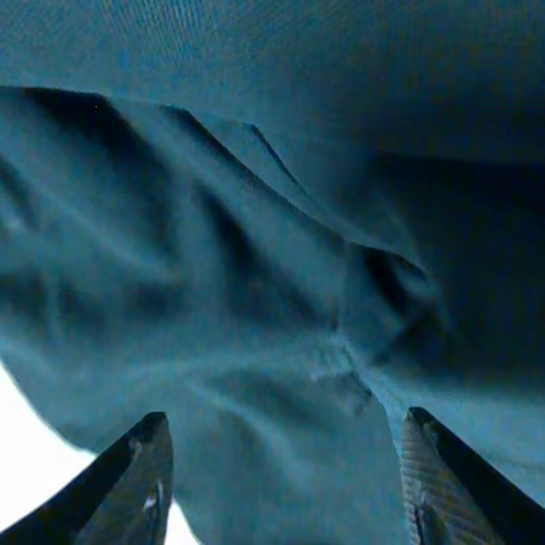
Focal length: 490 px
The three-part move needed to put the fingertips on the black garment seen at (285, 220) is 0.0 cm right, 2.4 cm up and 6.7 cm forward.
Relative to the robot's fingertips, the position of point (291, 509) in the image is lower.
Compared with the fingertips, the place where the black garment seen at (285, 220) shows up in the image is higher.
